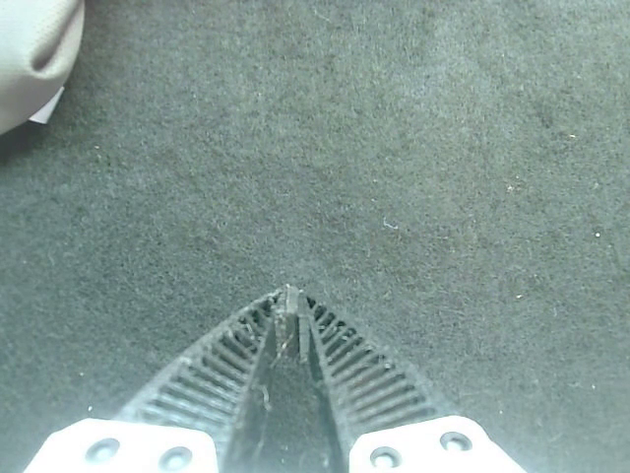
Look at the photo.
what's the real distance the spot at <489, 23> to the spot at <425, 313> That's roughly 98 millimeters.
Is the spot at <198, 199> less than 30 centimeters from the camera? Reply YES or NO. YES
